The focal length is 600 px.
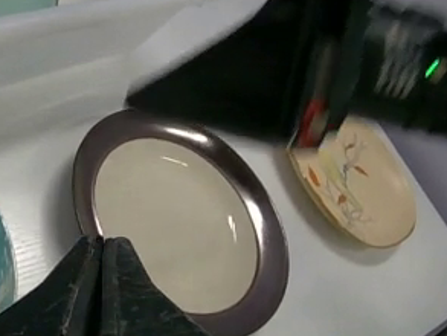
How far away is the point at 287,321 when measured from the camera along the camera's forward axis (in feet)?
1.87

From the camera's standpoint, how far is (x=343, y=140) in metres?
0.79

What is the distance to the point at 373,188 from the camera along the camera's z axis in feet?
2.54

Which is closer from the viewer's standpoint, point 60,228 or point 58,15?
point 58,15

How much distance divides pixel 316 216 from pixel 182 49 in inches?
9.47

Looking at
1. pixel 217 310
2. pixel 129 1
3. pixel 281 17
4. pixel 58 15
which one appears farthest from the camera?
pixel 217 310

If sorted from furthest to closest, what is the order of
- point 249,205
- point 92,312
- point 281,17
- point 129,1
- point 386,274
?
point 386,274, point 249,205, point 129,1, point 281,17, point 92,312

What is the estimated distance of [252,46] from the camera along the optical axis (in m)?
0.30

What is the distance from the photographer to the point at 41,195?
464mm

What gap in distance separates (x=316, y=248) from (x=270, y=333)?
0.449 ft

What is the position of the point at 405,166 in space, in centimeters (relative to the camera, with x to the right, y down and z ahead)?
(25.0, 0.0, 88.9)

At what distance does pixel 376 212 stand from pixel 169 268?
0.33 meters

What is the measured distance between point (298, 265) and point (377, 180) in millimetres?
220

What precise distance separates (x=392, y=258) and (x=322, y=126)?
0.49 m

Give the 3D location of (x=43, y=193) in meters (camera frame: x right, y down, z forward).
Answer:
(-0.145, 0.020, 0.466)

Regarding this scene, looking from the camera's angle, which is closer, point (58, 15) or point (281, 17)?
point (281, 17)

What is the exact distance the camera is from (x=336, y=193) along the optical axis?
723mm

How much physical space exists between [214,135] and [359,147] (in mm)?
276

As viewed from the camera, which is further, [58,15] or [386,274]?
[386,274]

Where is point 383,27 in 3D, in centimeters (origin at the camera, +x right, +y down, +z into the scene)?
(7.1, -6.4, 28.6)

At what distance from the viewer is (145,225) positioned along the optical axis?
508 millimetres

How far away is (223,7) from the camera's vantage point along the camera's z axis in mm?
802

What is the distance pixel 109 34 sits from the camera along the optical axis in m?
0.51
